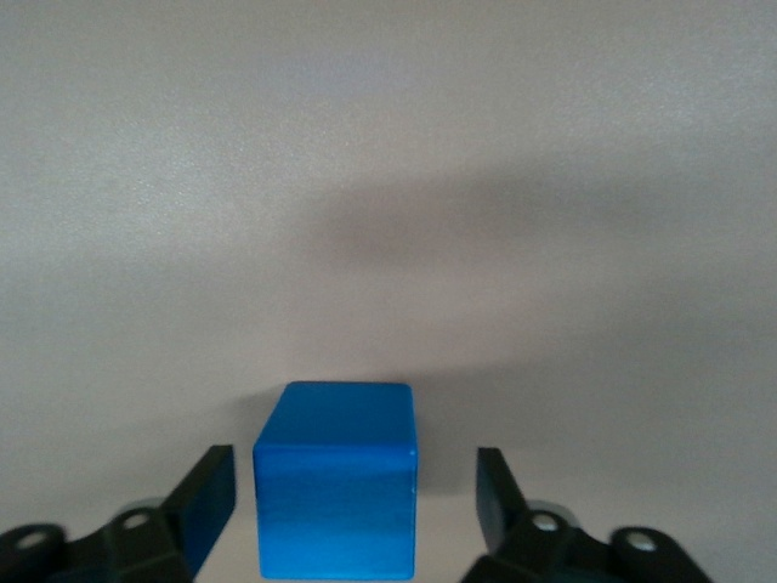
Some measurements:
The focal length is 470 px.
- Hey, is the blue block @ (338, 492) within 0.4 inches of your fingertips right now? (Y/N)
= N
